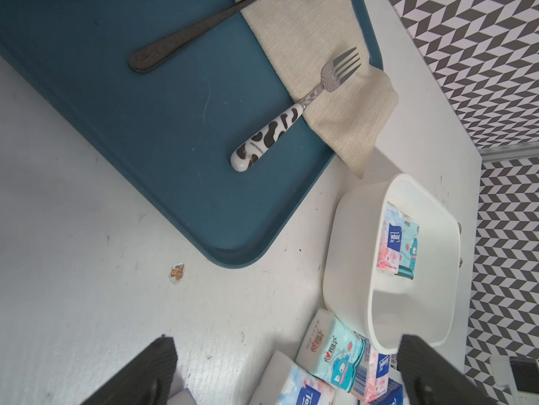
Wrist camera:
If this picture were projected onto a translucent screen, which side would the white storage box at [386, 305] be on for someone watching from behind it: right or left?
left
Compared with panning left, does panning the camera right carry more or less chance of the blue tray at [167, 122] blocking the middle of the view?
less
